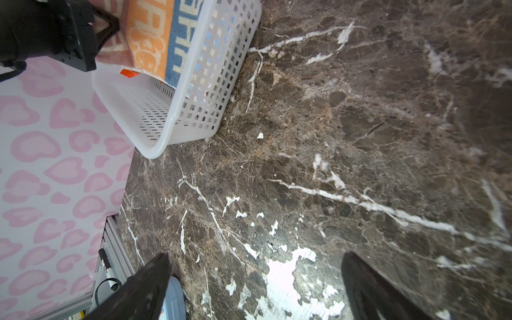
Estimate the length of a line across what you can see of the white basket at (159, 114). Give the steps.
Actual span ≈ 22.5 cm
Edges: (117, 122), (250, 43)
Span in pixels = √((250 - 117)² + (122 - 43)²) = 155 px
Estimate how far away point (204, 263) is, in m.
0.30
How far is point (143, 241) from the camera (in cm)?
43.0
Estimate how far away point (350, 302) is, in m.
0.08
